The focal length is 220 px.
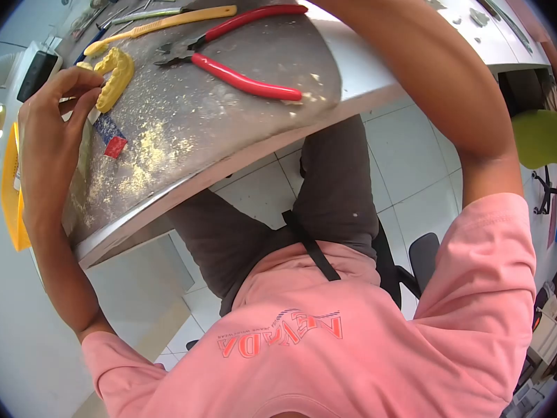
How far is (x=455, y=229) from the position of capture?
14.2 cm

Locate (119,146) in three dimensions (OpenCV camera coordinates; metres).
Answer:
(-0.132, -0.053, 0.137)

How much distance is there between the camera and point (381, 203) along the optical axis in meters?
0.92

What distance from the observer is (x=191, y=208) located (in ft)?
1.49

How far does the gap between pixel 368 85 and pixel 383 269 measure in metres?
0.53

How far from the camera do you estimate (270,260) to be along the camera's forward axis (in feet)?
1.35

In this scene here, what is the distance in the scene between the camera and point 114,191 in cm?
14.7

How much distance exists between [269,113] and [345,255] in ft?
1.10

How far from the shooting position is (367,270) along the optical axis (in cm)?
39.3

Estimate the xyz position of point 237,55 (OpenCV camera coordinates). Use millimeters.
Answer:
(-29, -115, 128)

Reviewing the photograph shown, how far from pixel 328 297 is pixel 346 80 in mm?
271

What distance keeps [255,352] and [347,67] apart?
1.048 ft

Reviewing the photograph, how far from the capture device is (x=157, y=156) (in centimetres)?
14.0

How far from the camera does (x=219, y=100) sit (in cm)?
13.3

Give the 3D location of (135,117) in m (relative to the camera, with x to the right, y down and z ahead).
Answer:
(-0.117, -0.077, 0.137)

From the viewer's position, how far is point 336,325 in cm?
23.3
